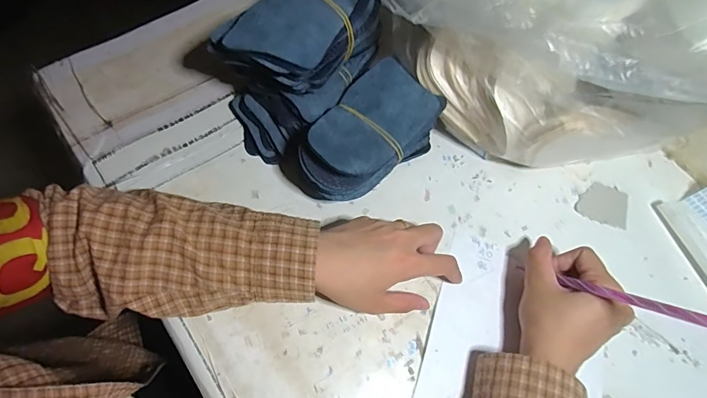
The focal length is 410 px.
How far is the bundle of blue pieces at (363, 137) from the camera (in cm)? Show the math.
Edges: (308, 196), (421, 85)
Actual span ≈ 15.0 cm
Span in the image = √((421 − 308)² + (196 − 85)²) = 158 px
Depth = focal length × actual span / span in the image = 410 × 15.0 / 158 = 38.9 cm
